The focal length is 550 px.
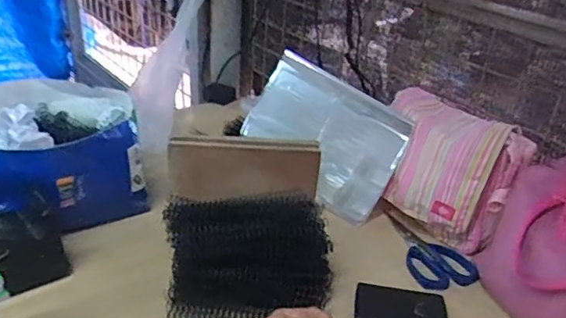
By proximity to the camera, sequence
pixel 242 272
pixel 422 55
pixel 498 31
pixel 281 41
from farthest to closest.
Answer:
pixel 281 41 → pixel 422 55 → pixel 498 31 → pixel 242 272

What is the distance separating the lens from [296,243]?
60.2 cm

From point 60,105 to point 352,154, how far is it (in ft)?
1.43

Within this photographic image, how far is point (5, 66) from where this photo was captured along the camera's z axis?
6.701 ft

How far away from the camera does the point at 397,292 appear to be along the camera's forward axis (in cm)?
64.5

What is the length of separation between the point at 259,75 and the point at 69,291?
783 mm

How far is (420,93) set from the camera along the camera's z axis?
0.83m

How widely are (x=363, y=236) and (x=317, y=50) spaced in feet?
1.57

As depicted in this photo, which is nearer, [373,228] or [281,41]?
[373,228]

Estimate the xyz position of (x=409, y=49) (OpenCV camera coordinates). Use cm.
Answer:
(20.7, -17.8, 90.0)

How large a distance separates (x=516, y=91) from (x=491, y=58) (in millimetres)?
66

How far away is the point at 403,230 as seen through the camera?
0.78m

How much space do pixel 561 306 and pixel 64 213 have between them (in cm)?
57.1

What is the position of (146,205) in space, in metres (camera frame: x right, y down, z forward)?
(-0.190, 0.065, 0.768)

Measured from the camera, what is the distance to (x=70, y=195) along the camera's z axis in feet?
2.17

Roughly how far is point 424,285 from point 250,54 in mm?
753

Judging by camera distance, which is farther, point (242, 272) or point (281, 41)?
point (281, 41)

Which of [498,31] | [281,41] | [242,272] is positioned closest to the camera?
[242,272]

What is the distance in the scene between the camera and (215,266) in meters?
0.58

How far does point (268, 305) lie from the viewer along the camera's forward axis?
0.58m

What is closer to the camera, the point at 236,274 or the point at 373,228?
the point at 236,274

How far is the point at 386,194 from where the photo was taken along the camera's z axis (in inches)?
31.71

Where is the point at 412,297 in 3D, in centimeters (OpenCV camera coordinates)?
(15.4, 16.5, 63.8)
